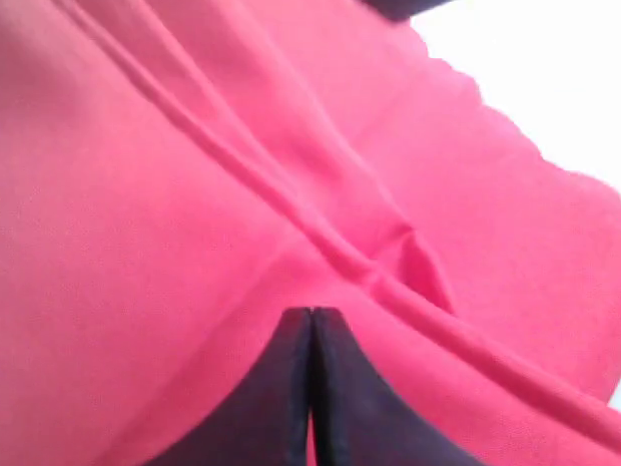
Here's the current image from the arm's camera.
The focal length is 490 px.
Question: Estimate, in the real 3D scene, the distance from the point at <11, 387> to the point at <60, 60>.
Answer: About 12.3 centimetres.

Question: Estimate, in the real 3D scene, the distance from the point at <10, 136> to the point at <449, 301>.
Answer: About 17.8 centimetres.

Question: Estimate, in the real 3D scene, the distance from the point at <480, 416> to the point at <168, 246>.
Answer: About 13.0 centimetres.

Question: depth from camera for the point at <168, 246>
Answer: About 18.2 centimetres.

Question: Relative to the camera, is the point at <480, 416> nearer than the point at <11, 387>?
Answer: No.

